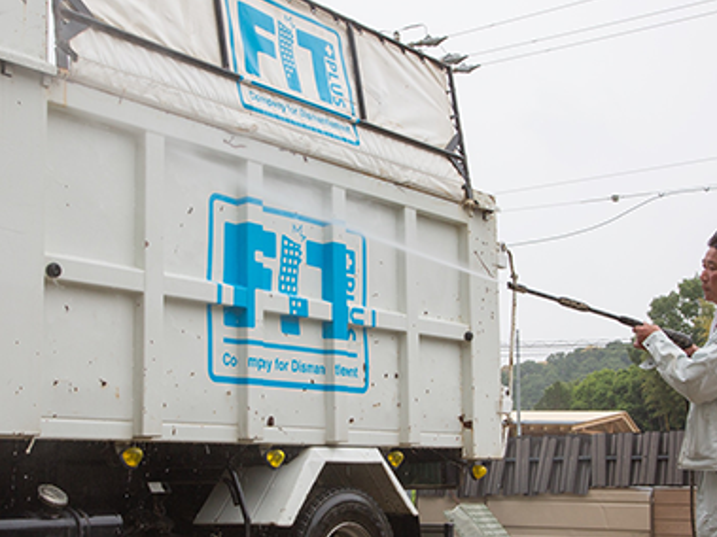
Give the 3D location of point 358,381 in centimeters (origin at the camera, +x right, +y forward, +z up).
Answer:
(0, 637, -67)

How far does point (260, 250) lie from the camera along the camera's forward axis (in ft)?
19.1

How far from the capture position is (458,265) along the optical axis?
7.31 metres

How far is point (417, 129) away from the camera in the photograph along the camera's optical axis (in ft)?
24.0

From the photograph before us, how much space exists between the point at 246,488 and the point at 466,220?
2.57 meters

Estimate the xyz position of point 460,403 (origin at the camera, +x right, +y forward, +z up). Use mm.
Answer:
(688, 7186, -912)

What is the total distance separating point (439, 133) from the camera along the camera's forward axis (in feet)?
24.7

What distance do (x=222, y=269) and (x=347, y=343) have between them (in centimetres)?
105

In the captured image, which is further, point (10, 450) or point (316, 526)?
point (316, 526)

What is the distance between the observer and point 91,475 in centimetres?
517

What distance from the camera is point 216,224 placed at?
563 cm

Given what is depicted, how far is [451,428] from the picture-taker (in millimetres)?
7087

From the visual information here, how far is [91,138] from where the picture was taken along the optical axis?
507 cm

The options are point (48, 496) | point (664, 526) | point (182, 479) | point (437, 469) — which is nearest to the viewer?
point (48, 496)

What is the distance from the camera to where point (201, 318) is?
5458 millimetres

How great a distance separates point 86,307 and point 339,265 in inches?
72.2

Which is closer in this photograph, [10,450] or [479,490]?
[10,450]

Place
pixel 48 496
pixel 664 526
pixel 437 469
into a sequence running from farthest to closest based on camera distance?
1. pixel 664 526
2. pixel 437 469
3. pixel 48 496

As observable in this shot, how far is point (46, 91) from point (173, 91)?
0.80m

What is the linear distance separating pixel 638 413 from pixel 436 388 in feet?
233

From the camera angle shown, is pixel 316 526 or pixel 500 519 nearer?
pixel 316 526

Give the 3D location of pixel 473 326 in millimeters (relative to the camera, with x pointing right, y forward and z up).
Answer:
(783, 7274, -393)

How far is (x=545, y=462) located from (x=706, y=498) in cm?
846
